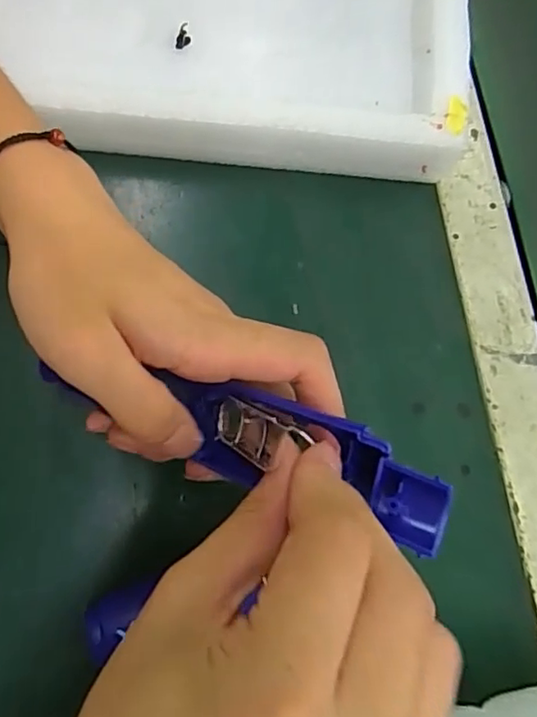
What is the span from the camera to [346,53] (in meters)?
0.332

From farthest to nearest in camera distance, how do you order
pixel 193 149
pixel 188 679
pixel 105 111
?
pixel 193 149, pixel 105 111, pixel 188 679

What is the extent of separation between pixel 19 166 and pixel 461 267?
10.04 inches

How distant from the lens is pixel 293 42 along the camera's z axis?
330mm

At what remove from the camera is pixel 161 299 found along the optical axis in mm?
209

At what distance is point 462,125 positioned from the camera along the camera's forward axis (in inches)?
12.22

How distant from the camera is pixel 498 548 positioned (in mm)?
340

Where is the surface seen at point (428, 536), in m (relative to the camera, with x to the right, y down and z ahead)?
(0.048, 0.053, 0.209)

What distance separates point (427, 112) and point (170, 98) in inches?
5.52

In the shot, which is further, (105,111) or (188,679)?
(105,111)

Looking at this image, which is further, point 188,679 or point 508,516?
point 508,516

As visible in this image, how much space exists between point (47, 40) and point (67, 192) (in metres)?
0.154

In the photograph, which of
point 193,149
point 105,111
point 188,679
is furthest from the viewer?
point 193,149

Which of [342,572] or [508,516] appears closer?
[342,572]

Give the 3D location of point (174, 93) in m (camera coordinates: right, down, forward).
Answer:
(-0.052, -0.149, 0.291)

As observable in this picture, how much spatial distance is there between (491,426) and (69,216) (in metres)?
0.254

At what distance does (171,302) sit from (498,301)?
0.716 feet

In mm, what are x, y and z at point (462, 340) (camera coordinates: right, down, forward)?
(105, -16, 349)

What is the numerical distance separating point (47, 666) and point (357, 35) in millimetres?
385

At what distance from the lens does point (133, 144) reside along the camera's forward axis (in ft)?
1.017

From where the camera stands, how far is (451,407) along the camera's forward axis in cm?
34.4

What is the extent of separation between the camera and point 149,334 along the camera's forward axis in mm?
203

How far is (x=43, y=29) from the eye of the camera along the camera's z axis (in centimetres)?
30.0
